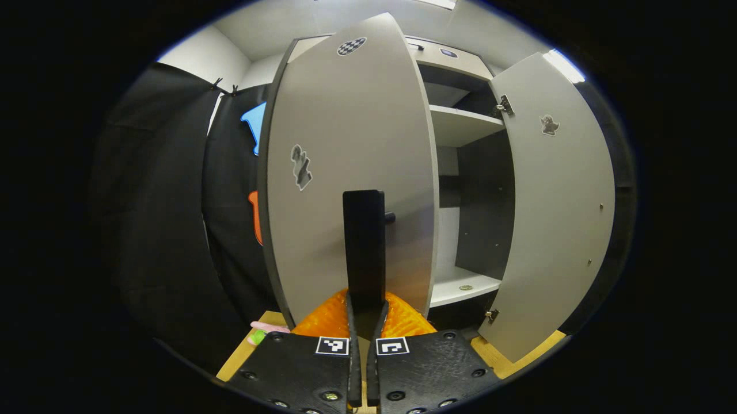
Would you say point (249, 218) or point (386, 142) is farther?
point (249, 218)

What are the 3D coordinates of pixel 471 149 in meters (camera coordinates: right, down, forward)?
(0.306, -0.200, 0.447)

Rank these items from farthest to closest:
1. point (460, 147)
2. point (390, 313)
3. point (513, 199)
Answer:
1. point (460, 147)
2. point (513, 199)
3. point (390, 313)

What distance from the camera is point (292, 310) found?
0.231 meters

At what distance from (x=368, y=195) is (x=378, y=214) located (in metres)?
0.015

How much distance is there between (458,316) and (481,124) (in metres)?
0.625

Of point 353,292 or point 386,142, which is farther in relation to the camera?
point 386,142

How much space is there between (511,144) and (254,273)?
1.051 m

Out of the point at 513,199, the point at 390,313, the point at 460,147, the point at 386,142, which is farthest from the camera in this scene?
the point at 460,147

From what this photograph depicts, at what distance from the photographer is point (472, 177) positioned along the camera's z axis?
1.505 feet

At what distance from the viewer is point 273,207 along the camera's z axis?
0.727ft

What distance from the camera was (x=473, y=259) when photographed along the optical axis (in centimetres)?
45.5

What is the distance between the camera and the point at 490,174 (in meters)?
0.372

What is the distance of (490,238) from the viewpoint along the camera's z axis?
0.381m

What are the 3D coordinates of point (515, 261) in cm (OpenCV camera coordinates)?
(31.1, 12.4, 27.5)

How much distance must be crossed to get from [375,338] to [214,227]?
0.905 meters

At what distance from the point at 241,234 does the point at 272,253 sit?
0.623 metres

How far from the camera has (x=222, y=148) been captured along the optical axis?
25.04 inches

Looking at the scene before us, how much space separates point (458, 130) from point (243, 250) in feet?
3.091

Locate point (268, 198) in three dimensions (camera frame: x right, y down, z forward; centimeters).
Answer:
(-13.2, -1.8, 22.3)

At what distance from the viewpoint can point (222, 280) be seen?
2.088 feet

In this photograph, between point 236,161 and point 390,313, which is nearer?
point 390,313

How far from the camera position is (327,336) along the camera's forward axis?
0.073m
